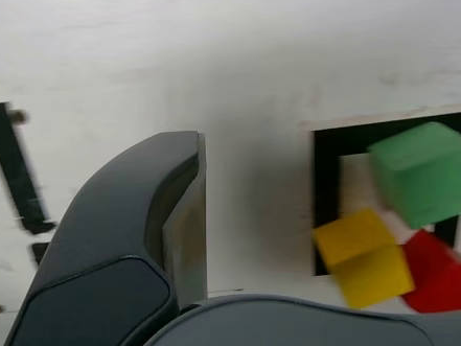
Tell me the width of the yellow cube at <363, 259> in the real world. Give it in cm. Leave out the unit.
3.9
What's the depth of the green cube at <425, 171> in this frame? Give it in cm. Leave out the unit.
20.9
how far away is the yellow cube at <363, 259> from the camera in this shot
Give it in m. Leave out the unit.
0.233
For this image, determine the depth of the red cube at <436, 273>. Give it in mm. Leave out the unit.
238
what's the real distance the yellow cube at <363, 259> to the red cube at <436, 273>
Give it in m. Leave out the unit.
0.047
